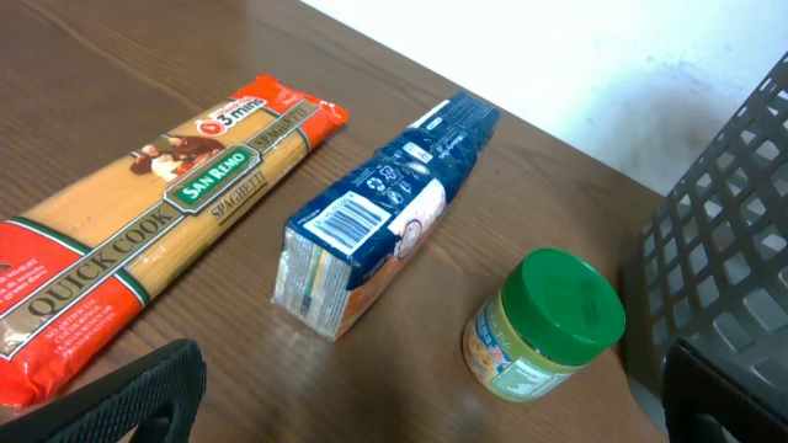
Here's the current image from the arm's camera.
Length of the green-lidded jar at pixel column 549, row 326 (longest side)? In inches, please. 3.9
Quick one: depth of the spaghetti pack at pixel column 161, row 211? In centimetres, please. 24.0
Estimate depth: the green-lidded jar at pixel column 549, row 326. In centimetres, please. 21.1
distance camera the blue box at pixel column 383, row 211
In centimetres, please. 23.9
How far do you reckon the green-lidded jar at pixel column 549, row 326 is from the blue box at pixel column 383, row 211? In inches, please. 4.4
